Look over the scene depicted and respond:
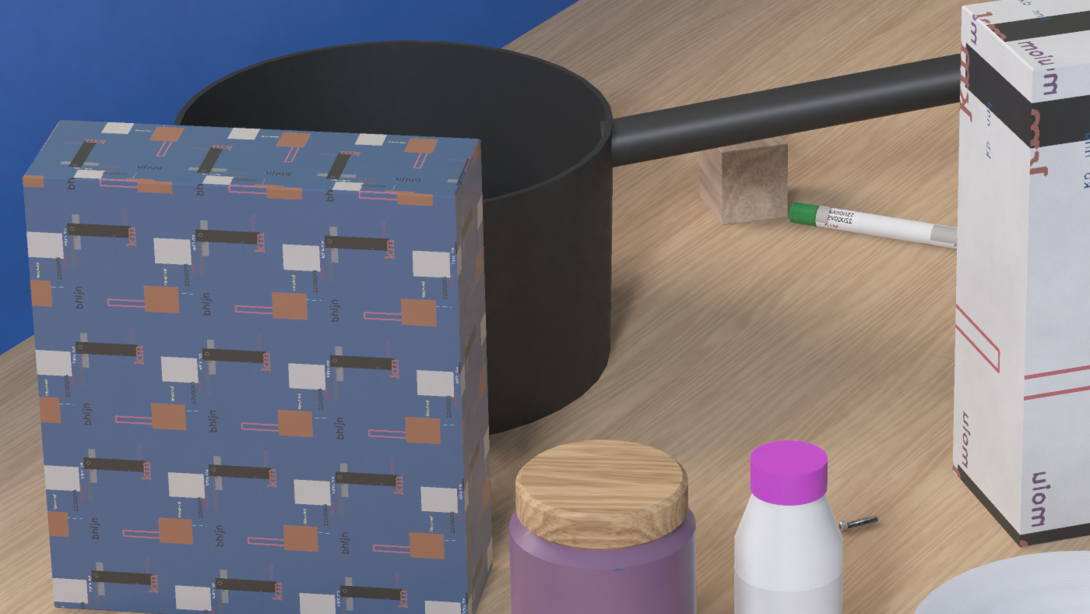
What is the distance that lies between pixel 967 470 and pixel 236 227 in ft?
1.192

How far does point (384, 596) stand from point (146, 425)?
0.396 feet

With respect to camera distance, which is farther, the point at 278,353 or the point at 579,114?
the point at 579,114

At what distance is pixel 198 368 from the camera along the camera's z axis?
188.1 cm

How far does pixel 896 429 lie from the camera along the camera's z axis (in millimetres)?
2075

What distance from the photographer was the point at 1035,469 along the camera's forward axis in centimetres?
195.7

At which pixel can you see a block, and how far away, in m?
(746, 181), 2.271 m

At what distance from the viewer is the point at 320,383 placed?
1.875 m

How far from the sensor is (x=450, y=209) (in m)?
1.833

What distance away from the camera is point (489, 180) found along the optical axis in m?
2.213

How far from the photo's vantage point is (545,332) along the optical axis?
81.67 inches

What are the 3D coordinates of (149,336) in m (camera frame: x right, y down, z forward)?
(-0.160, 0.012, 1.879)

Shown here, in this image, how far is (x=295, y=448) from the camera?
1.890 metres

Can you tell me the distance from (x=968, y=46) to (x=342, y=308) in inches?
11.50

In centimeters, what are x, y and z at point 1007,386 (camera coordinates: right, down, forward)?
(19.5, 3.4, 195.7)

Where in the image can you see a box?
(261, 369)

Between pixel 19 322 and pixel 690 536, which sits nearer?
pixel 690 536

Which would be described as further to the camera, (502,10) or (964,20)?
(502,10)

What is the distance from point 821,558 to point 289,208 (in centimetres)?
25.3
